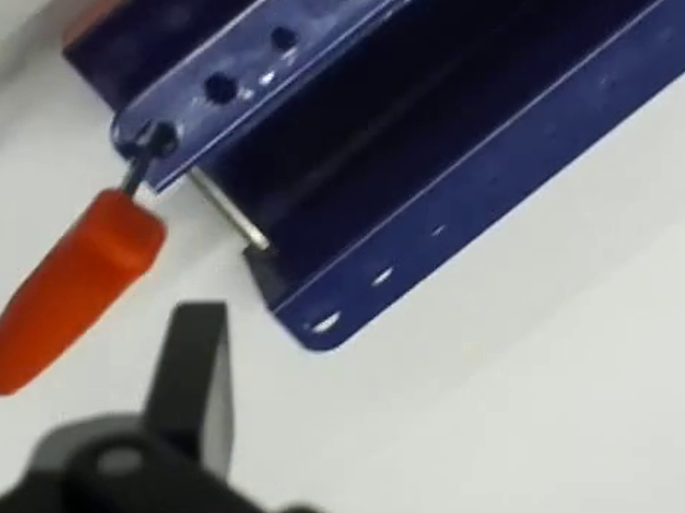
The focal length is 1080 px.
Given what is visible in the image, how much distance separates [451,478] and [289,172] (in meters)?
0.155

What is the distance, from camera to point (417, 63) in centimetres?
33.3

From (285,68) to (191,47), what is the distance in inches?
0.99

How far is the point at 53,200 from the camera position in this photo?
33.4cm

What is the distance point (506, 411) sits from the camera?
0.416 m

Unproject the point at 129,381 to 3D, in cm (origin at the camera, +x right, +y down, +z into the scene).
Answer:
(-7.1, 4.2, 36.0)

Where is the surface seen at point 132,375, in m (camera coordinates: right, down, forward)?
(-0.070, 0.040, 0.360)

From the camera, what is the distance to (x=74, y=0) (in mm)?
317

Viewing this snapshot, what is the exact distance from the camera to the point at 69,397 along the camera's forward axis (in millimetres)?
357

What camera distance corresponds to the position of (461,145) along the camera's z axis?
0.308m

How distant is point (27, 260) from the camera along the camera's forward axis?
0.338 metres

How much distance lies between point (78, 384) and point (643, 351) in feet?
0.704

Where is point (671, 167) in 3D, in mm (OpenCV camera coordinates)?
(121, -33, 396)

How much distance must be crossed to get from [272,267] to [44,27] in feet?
0.312

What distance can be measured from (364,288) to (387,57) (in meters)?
0.072

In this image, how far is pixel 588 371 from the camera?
417 mm

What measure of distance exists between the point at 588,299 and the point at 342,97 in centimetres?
13.7

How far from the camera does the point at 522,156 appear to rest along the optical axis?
1.008 feet
